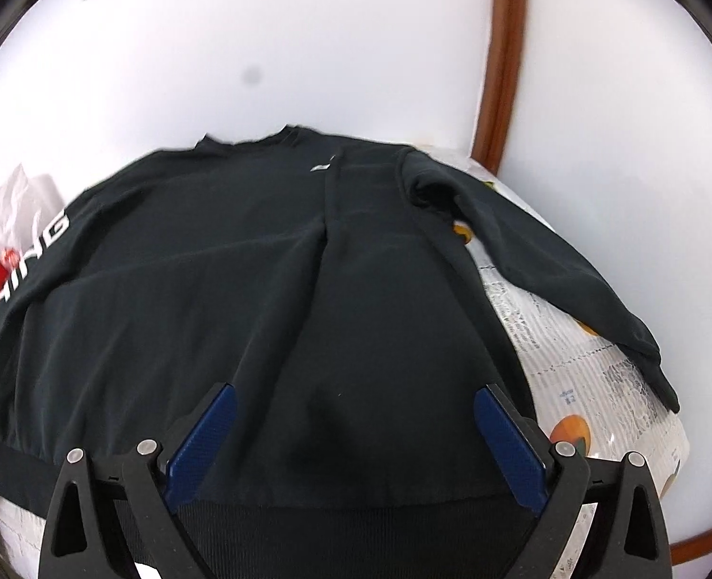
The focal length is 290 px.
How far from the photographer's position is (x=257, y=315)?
192 millimetres

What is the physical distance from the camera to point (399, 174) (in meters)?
0.35

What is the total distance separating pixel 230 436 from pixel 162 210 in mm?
316

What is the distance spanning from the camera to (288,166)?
394 millimetres

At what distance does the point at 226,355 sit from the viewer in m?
0.17

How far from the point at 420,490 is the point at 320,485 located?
0.05 meters

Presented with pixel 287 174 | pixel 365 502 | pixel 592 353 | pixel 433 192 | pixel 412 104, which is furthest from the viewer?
pixel 412 104

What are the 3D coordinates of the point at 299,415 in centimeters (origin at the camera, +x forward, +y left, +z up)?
(14.9, 3.1, -6.9)

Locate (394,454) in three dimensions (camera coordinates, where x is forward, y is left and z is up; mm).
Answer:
(136, -21, -86)

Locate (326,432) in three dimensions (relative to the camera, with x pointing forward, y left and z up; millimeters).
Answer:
(144, 15, -76)

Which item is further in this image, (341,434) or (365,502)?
(341,434)

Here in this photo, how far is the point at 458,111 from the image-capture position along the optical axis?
539mm

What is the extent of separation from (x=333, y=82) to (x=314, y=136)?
0.12 meters

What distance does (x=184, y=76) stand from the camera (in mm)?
380

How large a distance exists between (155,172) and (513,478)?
55.2cm

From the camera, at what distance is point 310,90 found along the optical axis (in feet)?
1.55

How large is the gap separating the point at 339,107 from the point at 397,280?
1.517ft

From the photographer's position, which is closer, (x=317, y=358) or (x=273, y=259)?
(x=317, y=358)

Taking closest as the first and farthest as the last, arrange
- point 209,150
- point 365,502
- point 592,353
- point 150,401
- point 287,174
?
point 365,502 < point 150,401 < point 592,353 < point 287,174 < point 209,150

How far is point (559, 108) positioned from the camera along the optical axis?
1.177 ft

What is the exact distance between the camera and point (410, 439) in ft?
0.47

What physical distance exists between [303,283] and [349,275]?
0.118ft

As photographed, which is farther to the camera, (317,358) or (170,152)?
(170,152)
